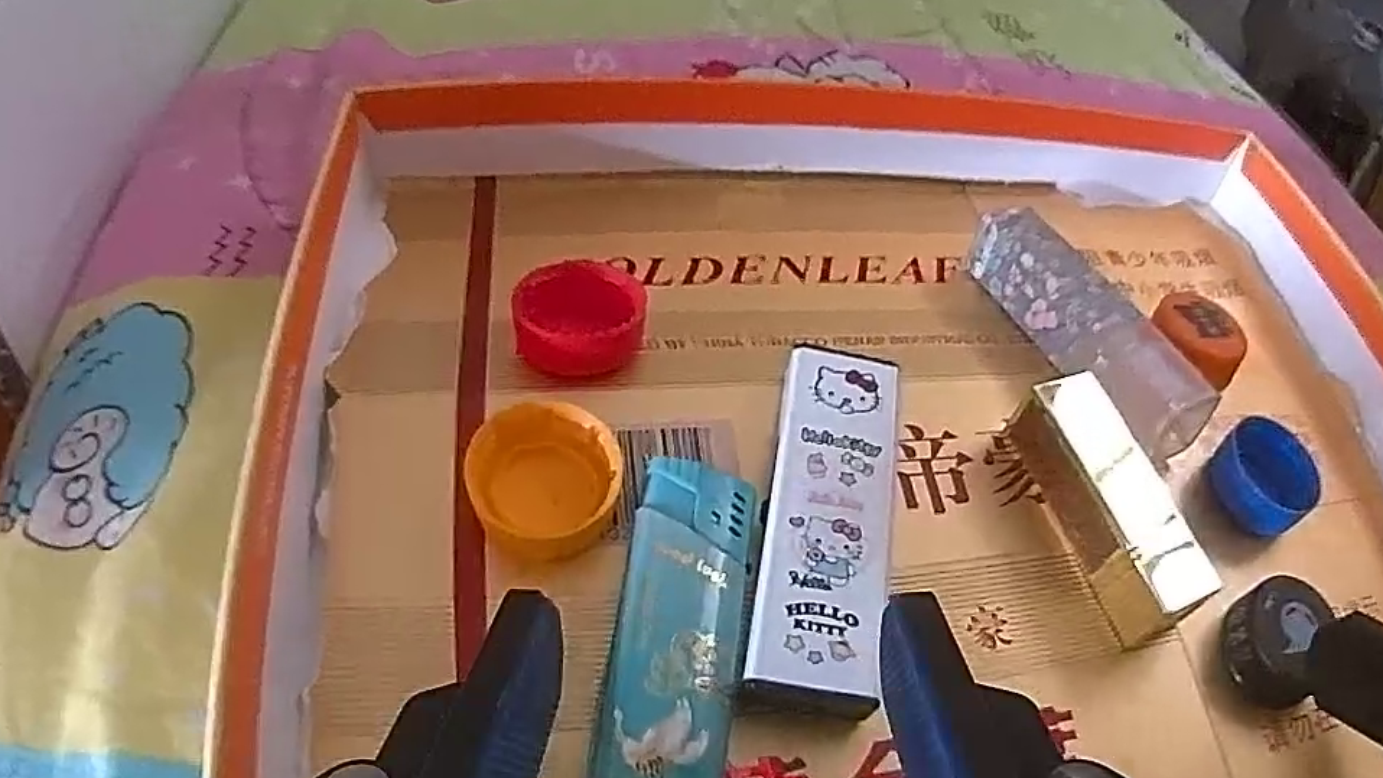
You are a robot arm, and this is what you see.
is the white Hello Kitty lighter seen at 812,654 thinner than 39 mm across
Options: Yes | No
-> Yes
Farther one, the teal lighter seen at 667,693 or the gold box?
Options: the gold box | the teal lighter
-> the gold box
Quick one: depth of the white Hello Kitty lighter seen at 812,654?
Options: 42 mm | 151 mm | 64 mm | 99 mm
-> 151 mm
